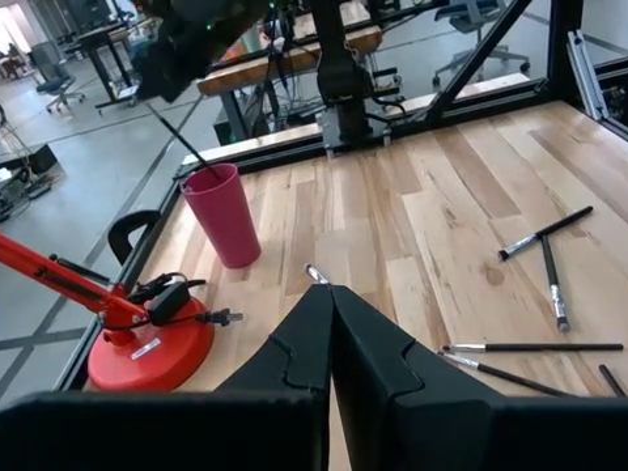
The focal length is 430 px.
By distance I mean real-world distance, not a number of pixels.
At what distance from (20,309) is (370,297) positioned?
2.430 meters

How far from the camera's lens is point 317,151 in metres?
0.824

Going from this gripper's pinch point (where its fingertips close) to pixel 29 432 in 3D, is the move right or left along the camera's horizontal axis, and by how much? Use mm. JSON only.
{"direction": "left", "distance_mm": 28}

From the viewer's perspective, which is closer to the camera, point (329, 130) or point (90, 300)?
point (90, 300)

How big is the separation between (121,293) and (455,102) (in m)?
0.680

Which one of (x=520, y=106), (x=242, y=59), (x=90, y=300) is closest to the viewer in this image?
(x=90, y=300)

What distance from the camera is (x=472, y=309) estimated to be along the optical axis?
0.433 meters

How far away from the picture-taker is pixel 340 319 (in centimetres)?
8.7

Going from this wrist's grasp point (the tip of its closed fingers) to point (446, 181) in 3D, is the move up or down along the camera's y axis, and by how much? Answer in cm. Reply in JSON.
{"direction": "up", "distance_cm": 10.0}

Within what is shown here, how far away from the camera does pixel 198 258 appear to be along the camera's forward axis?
2.078 ft

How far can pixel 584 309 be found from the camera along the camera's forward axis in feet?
1.320

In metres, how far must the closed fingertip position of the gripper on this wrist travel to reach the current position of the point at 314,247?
0.475

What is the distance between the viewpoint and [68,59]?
5.156 m

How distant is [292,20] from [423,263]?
1.425m

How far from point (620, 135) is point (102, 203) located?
125.61 inches

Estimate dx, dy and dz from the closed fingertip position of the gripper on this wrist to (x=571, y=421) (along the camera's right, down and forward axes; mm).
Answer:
(17, -5, -74)

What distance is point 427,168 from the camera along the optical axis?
0.684 m

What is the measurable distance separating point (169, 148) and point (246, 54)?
211.0 centimetres

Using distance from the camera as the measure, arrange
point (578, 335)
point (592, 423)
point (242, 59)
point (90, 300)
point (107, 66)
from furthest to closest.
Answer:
point (107, 66) > point (242, 59) > point (90, 300) > point (578, 335) > point (592, 423)

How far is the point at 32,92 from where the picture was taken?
5.092 meters

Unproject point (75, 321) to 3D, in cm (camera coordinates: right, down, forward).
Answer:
(-117.3, 42.1, 200.9)

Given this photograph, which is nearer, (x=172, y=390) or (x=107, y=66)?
(x=172, y=390)

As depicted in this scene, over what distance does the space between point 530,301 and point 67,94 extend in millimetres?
6176

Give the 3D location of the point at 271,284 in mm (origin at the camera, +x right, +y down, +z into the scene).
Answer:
(-55, 63, 542)

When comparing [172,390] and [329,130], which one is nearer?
[172,390]

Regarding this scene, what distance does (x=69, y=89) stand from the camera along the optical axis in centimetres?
532.5

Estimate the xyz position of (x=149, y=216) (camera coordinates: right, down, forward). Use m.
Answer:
(-0.285, -0.033, 0.720)
